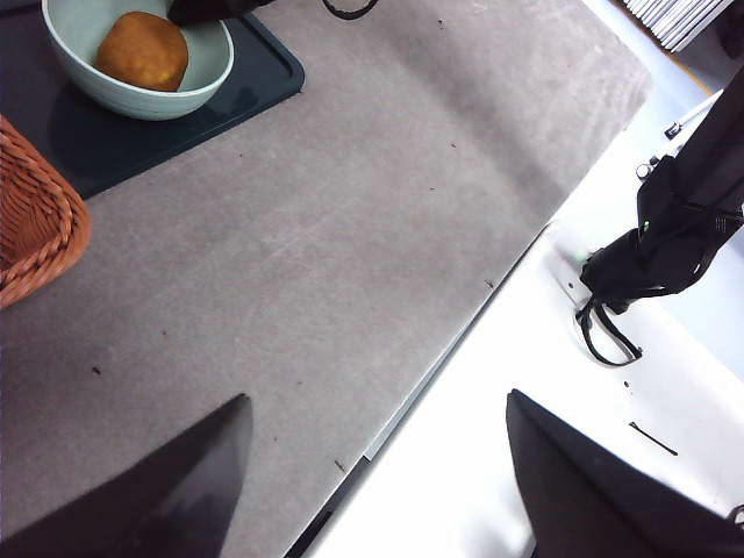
wrist image vertical delta from the gripper's centerline to the bowl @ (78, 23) (cm; use signs: + is down):
-11.0
side offset from the fingertips to the dark rectangular tray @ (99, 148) (cm; use signs: + is right):
-19.7
the dark rectangular tray vertical alignment error from the gripper axis, hand camera (cm; count down as positive):
-2.8
